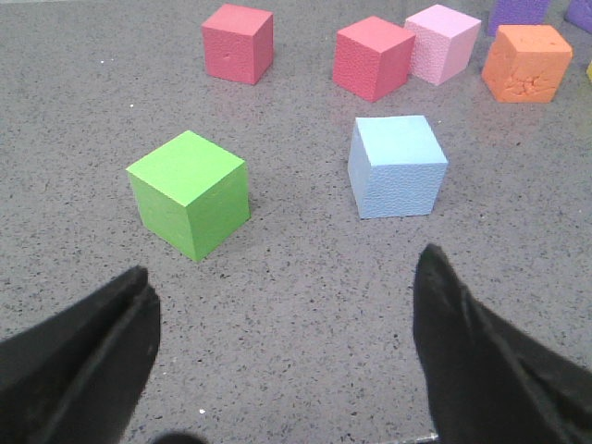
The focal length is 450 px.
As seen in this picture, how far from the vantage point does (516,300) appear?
1.066 feet

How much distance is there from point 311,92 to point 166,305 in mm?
296

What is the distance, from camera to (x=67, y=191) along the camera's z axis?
0.390 meters

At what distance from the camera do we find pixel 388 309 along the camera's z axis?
0.317 metres

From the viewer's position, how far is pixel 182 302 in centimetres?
31.7

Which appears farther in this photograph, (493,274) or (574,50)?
(574,50)

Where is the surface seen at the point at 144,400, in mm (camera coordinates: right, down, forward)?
(-90, 118, 270)

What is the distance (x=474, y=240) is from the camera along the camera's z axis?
1.190 feet

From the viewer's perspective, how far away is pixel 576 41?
0.613 m

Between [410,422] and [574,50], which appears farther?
[574,50]

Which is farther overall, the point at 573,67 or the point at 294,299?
the point at 573,67

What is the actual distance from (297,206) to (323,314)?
104 mm

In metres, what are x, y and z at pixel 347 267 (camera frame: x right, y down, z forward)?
(0.038, 0.050, 0.341)

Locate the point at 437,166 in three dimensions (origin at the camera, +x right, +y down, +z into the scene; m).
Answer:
(0.106, -0.026, 0.343)

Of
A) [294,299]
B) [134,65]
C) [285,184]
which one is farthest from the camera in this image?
[134,65]

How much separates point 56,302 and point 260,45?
0.329 metres

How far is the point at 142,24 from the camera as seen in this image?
614mm

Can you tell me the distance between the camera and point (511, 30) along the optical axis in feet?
1.599

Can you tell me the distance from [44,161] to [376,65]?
330 millimetres

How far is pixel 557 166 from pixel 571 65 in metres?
0.215

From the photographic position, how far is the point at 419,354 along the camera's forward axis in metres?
0.109

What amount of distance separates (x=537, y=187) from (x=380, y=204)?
0.153 m

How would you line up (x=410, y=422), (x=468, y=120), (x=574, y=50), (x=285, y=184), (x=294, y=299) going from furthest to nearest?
(x=574, y=50), (x=468, y=120), (x=285, y=184), (x=294, y=299), (x=410, y=422)
